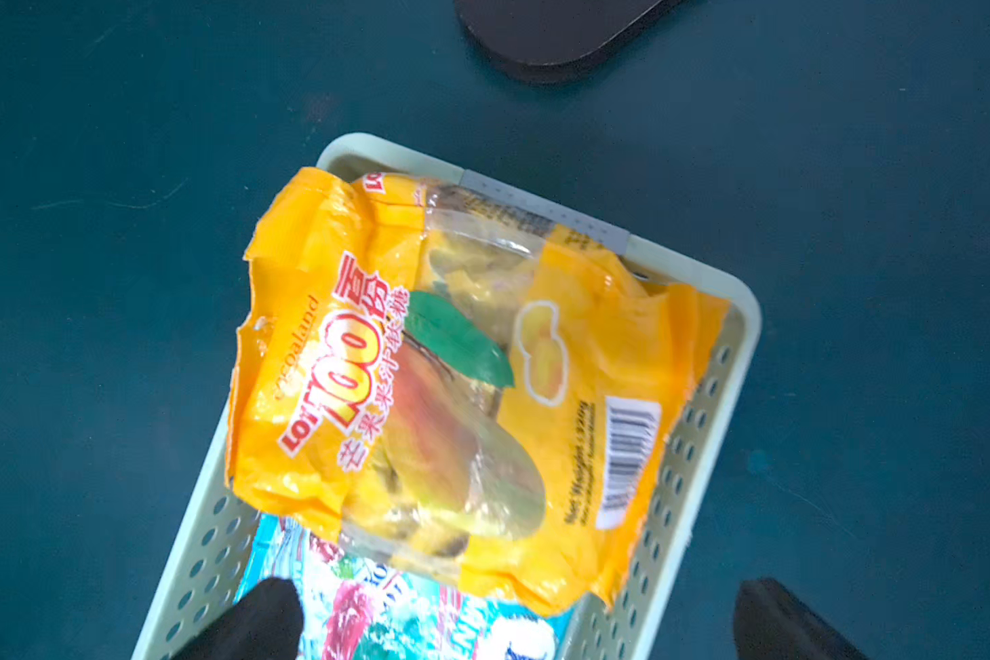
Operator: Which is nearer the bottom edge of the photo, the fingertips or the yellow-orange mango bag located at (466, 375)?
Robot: The fingertips.
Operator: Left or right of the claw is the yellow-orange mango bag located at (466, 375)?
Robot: Left.
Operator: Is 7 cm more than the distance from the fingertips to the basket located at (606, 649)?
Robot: No.
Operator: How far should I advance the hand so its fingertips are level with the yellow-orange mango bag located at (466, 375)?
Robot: Approx. 8.1 cm.
